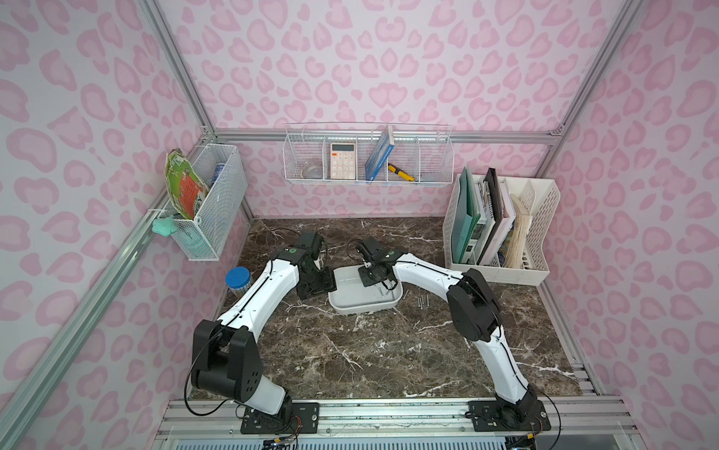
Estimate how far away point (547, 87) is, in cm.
87.0
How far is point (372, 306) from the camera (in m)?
0.900
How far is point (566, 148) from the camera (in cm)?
97.1
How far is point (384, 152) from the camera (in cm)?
88.4
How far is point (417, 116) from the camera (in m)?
0.948
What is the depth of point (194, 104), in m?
0.864
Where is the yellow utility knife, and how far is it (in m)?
(393, 168), 1.002 m
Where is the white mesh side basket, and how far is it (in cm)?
(202, 236), 74.5 cm
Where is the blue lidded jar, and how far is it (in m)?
(234, 275), 0.810 m
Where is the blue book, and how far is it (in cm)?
(378, 161), 91.2 cm
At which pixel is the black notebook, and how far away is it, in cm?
(491, 179), 90.8 cm
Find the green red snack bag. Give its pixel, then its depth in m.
(187, 188), 0.773 m
